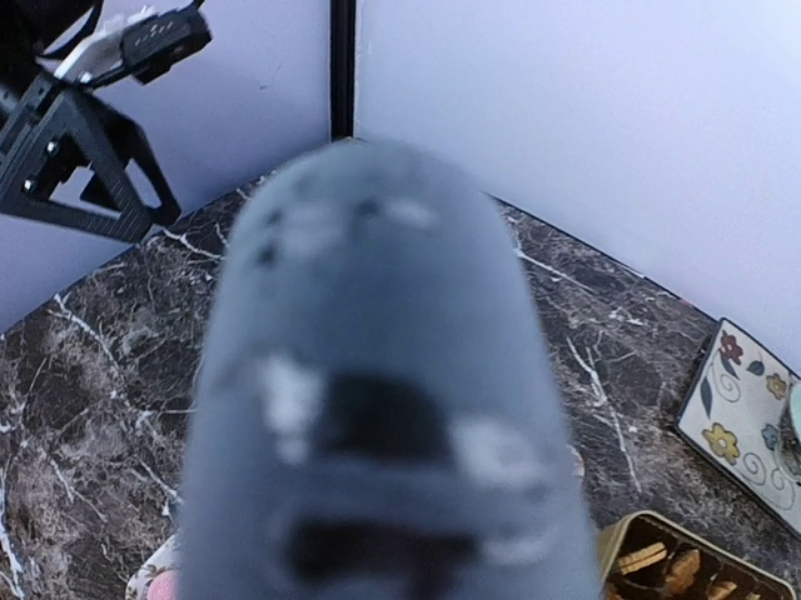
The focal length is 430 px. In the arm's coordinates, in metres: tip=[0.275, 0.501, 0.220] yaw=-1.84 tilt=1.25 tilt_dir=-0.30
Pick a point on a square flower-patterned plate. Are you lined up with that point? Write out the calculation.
Square flower-patterned plate: pixel (730, 415)
Going straight down, the gripper lands: below the image
Gap right in the image ≈ 0.357 m
Gap up in the image ≈ 0.122 m
Image right, in the arm's axes = (cos(yaw), sin(yaw)) = (cos(-1.84), sin(-1.84)) = (-0.266, -0.964)
Image up, in the arm's axes = (-sin(yaw), cos(yaw)) = (0.964, -0.266)
Move = gap right × image right + gap up × image up = 0.357 × (-0.266, -0.964) + 0.122 × (0.964, -0.266) = (0.023, -0.377) m
Target = tip + move = (0.275, 0.501) + (0.023, -0.377) = (0.298, 0.124) m
Distance to move = √(0.023² + (-0.377)²) = 0.378 m
Lined up (within 0.02 m)? 0.378 ≥ 0.02, so no
